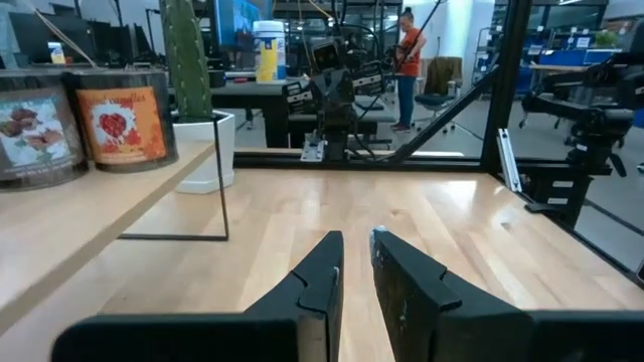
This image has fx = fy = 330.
- Looking at this photo, what's the depth of point <280, 37>? Don't use digits.
- One hundred fifteen centimetres
- Work out how far point <542, 50> is from the camera's viewpoint. Don't use digits.
- Four hundred ninety-eight centimetres
- Determine whether point <147, 33> is positioned at a distance of less than 300 centimetres from the camera.
- No
- Tell me the distance between point <542, 50> and point <119, 81>. Don't use digits.
- Six hundred twenty-two centimetres
